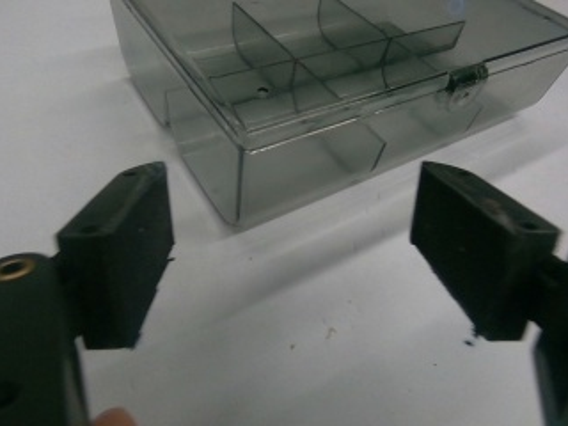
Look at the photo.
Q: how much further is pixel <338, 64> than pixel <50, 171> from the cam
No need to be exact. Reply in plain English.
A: Something like 0.07 metres.
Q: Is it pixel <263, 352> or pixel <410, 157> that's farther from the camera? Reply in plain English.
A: Pixel <410, 157> lies farther out.
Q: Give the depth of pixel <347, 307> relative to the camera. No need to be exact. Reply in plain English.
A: 0.13 metres.
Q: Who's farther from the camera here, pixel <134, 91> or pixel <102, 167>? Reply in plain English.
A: Pixel <134, 91> sits farther back.
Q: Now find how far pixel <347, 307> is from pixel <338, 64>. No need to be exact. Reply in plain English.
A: Somewhere around 0.14 metres.
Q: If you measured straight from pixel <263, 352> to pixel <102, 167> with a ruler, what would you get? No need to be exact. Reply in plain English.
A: Around 0.10 metres, point to point.
